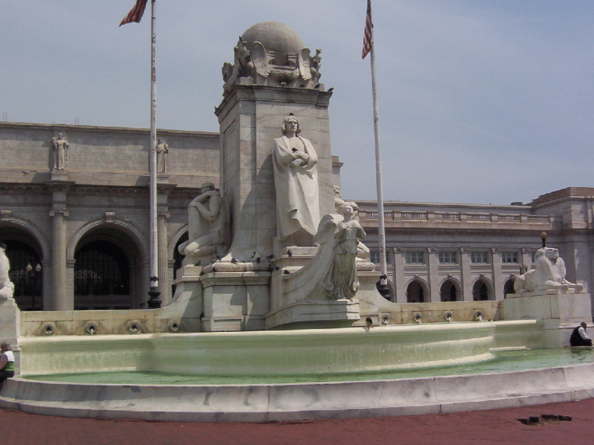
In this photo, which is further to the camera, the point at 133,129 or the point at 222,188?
the point at 133,129

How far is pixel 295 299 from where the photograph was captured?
14.5 m

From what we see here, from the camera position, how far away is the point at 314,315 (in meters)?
13.7

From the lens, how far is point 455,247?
230 feet

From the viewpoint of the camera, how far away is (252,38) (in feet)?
56.3

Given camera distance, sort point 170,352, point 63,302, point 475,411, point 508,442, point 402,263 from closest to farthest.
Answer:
point 508,442 < point 475,411 < point 170,352 < point 63,302 < point 402,263

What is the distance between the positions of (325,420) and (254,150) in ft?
28.4

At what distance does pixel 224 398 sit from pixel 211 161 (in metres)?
53.9

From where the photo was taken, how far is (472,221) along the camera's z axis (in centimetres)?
7070

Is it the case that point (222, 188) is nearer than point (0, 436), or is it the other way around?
point (0, 436)

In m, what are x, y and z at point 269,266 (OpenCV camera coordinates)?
(-0.60, 0.96, 15.95)

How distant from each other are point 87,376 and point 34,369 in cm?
146

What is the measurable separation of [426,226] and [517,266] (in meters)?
11.3

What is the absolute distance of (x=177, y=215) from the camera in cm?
6041

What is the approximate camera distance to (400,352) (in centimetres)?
1218

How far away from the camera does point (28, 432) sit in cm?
903

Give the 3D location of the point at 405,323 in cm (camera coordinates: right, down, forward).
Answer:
(255, 237, 1708)

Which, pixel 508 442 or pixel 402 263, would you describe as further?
pixel 402 263

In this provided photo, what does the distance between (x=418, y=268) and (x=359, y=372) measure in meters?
58.1

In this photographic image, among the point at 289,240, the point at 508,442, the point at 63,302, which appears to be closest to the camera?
the point at 508,442

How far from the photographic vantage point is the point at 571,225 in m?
74.2

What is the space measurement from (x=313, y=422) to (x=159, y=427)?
1909 millimetres

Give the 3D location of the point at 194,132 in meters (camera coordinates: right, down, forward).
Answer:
(-8.73, -7.66, 62.31)
